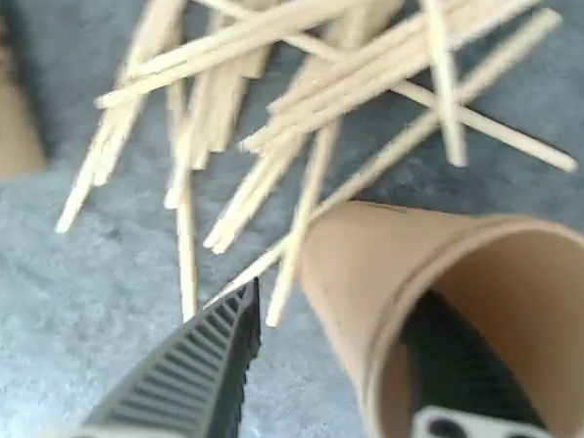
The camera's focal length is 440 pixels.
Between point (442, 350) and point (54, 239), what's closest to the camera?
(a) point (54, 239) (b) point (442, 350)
b
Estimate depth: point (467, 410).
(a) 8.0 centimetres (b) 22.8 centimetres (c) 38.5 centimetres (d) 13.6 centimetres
a
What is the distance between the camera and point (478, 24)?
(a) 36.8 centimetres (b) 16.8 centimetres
b
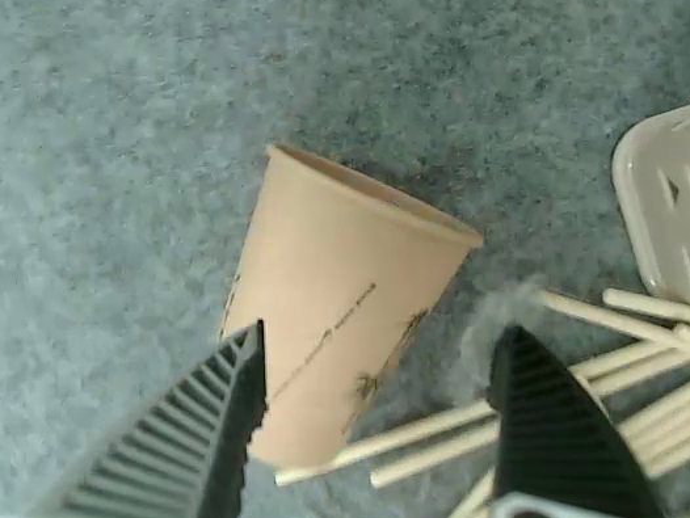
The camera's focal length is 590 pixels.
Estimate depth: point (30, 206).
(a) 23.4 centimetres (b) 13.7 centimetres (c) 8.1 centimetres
a
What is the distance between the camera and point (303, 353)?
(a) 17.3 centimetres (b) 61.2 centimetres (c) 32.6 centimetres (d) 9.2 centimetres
a
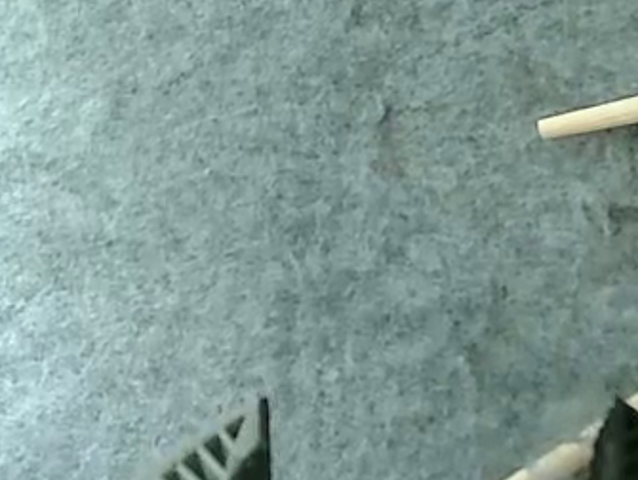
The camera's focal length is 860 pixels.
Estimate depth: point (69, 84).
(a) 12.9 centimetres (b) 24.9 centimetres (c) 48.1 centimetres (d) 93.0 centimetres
b
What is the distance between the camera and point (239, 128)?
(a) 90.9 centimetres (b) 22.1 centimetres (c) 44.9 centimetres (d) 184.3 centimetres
b
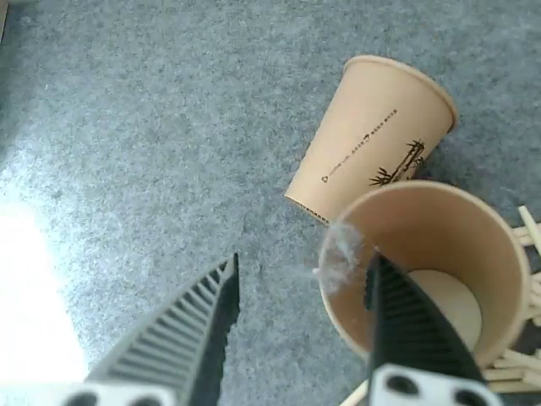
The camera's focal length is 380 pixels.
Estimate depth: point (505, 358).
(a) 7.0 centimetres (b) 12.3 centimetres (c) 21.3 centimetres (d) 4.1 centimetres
c
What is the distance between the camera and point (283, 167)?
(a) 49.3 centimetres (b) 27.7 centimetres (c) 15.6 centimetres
b
